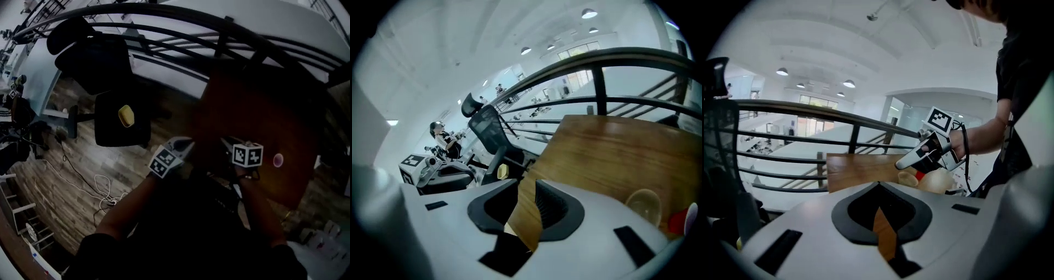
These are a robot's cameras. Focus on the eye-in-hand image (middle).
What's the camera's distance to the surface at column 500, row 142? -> approx. 86.2 centimeters
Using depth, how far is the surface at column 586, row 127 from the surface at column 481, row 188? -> approx. 44.2 centimeters
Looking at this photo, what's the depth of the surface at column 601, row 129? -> approx. 28.7 centimeters
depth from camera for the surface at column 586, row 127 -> approx. 34.3 centimeters
